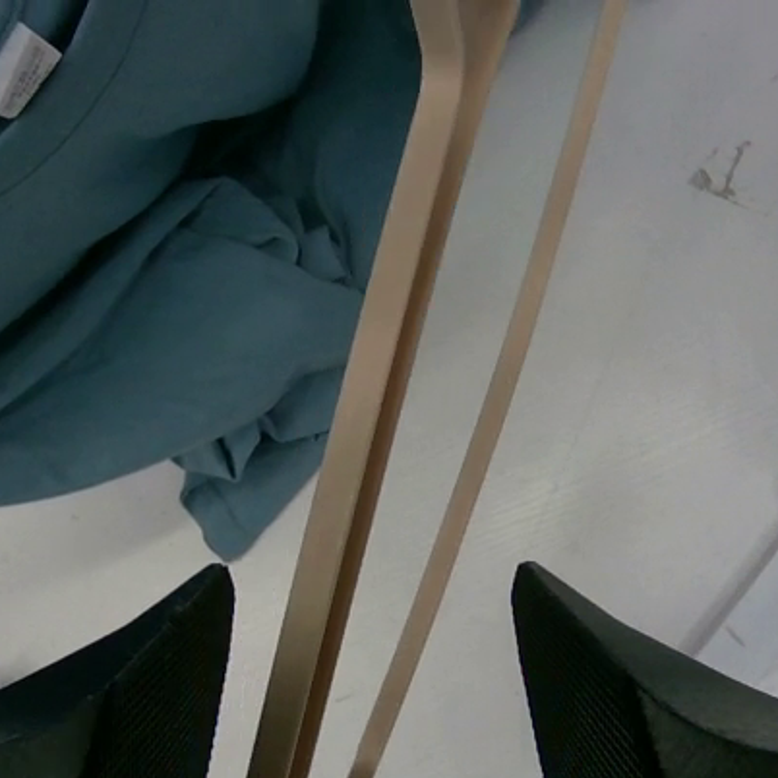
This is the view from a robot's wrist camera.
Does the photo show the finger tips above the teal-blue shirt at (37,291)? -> no
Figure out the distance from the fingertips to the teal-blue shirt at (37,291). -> around 25.9 centimetres
